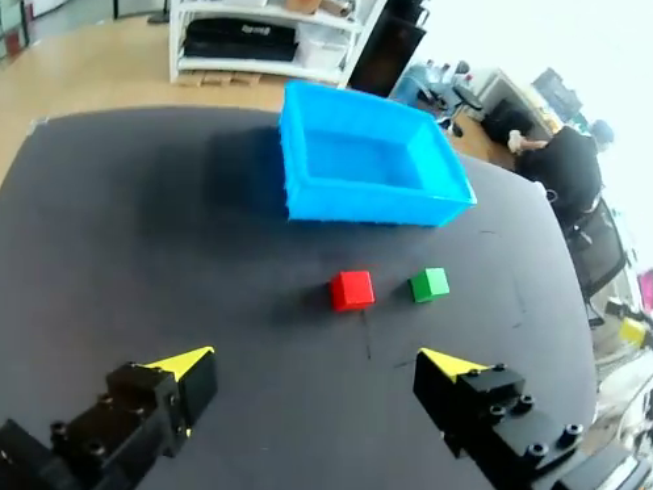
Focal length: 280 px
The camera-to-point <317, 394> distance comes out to 21.8 centimeters.
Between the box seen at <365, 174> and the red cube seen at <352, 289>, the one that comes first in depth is the red cube.
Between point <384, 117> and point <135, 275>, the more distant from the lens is point <384, 117>.
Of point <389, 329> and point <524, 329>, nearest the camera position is point <389, 329>.
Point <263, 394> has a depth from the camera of 20.4 centimeters.
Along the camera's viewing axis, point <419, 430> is 22.7 centimeters out.
